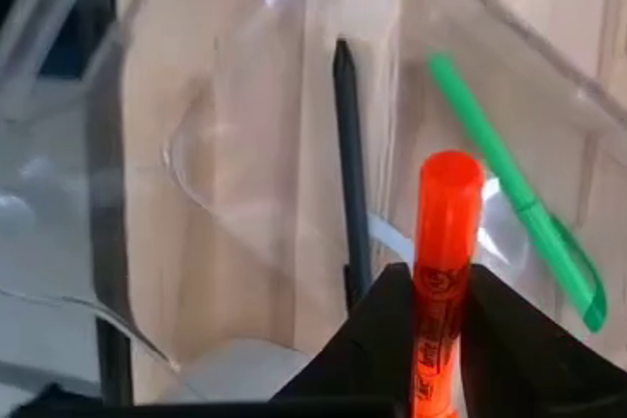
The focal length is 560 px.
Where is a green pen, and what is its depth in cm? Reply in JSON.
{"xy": [554, 242], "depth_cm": 24.5}
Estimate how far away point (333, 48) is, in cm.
25.0
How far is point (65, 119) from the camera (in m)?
0.284
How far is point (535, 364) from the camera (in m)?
0.068
